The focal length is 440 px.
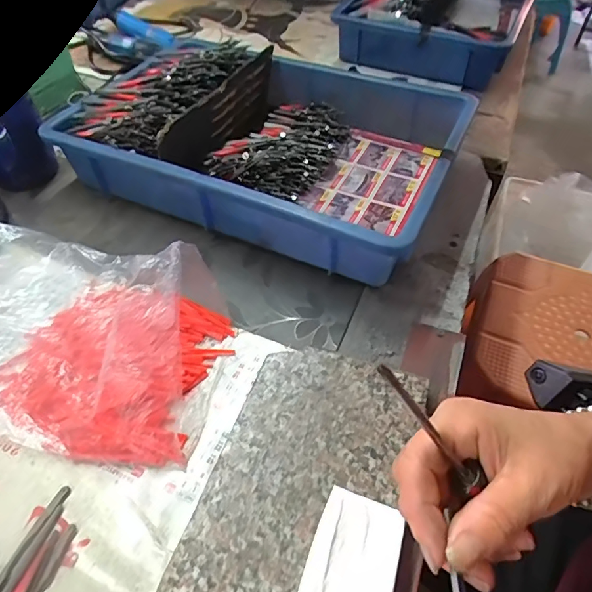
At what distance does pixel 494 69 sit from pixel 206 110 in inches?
19.16

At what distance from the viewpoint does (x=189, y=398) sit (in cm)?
36.5

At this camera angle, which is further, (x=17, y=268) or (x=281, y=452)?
(x=17, y=268)

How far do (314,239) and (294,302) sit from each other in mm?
66

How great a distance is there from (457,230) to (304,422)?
0.949 feet

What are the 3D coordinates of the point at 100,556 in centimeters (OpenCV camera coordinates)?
(-13.1, 17.5, 29.4)

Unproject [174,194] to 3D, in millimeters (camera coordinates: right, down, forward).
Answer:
(-129, -108, 468)

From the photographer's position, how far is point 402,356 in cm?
38.5

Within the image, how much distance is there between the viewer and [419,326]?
1.335 ft

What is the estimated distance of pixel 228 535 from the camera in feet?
0.909

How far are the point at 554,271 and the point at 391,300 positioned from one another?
413 mm

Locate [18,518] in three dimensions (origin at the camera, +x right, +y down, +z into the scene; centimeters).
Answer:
(-19.7, 15.8, 31.1)

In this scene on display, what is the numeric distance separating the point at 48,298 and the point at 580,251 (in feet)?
4.274

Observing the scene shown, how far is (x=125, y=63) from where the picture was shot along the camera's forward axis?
2.364 ft

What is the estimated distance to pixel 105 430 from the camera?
12.86 inches

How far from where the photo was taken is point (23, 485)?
0.326 metres

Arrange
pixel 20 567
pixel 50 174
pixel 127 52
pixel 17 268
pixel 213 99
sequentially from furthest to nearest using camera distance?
pixel 127 52 → pixel 50 174 → pixel 213 99 → pixel 17 268 → pixel 20 567

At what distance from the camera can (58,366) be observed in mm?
352

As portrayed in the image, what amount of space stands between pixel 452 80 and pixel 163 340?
622 millimetres

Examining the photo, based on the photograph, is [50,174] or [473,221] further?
[50,174]

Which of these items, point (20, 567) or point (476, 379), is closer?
point (20, 567)

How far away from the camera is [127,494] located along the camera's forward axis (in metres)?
0.318

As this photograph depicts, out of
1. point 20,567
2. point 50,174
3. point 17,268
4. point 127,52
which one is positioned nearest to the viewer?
point 20,567
